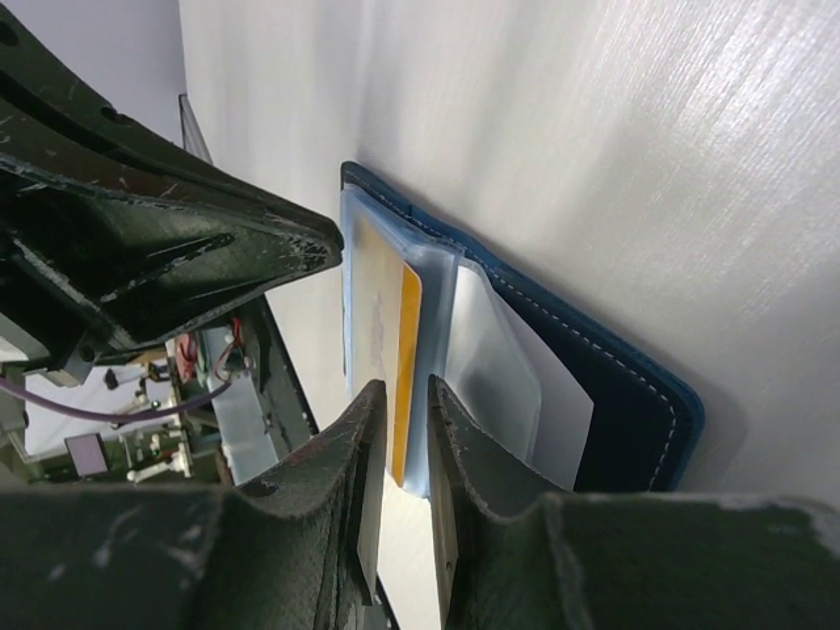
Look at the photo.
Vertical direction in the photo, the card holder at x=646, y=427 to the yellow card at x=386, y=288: up.
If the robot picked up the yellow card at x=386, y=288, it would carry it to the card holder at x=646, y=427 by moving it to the right in the frame.
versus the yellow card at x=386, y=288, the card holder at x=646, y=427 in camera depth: closer
